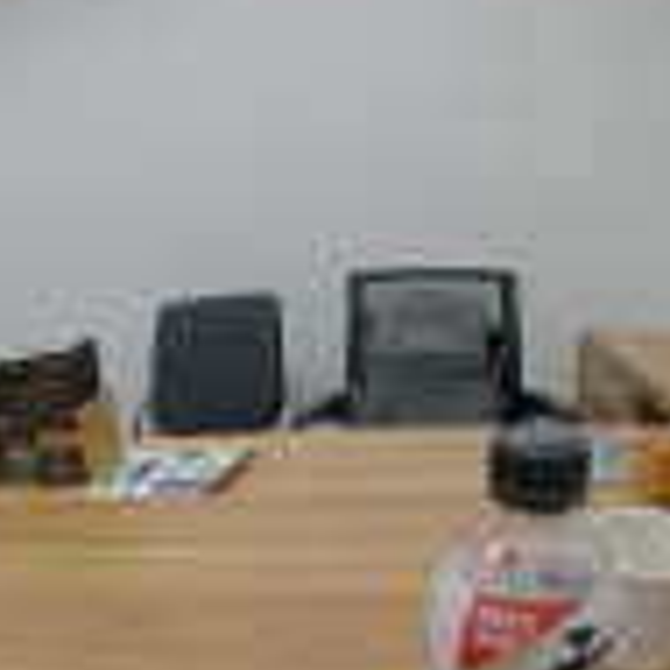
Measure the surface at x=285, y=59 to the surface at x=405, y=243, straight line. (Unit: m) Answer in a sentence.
In the real scene, the surface at x=285, y=59 and the surface at x=405, y=243 are separated by 0.71m, point to point.
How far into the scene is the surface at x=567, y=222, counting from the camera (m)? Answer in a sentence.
The surface at x=567, y=222 sits 1.76m from the camera.
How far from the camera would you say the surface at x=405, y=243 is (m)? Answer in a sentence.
The camera sees the surface at x=405, y=243 at a depth of 1.83m.
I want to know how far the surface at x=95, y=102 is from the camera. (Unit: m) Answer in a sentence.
The camera depth at the surface at x=95, y=102 is 1.84m.
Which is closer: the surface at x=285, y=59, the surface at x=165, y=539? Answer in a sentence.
Between the surface at x=285, y=59 and the surface at x=165, y=539, the lens is nearest to the surface at x=165, y=539.
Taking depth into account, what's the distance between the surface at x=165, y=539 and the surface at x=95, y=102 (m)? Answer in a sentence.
A string stretched from the surface at x=165, y=539 to the surface at x=95, y=102 would measure 1.77m.
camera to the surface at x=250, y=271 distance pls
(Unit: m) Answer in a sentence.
The distance from the camera to the surface at x=250, y=271 comes out to 1.89m.
